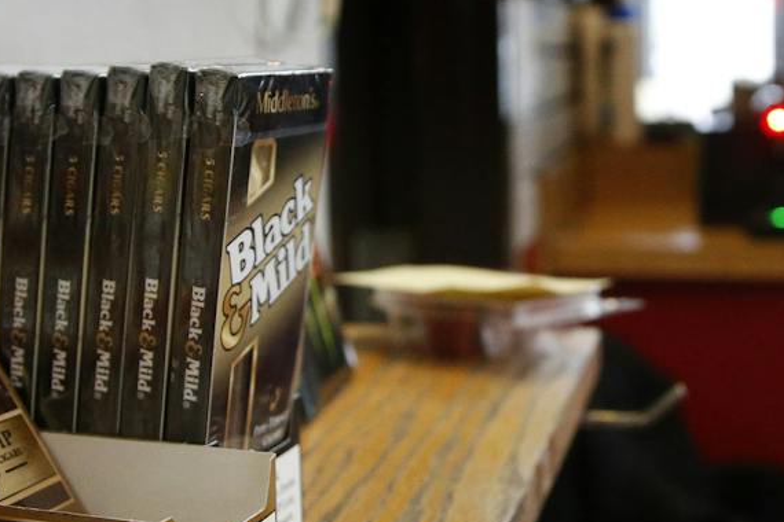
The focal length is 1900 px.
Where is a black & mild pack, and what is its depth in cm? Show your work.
Pixel: (246, 254)
Opposite edges: (223, 443), (266, 70)
Span in pixels = sqrt((266 - 223)^2 + (443 - 70)^2) = 375 px
Physical span ≈ 11.6 cm
Distance from the camera = focal length * physical span / span in pixels = 1900 * 11.6 / 375 = 58.8 cm
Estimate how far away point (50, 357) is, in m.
0.60
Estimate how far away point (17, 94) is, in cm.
60.5
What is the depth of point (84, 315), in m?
0.60
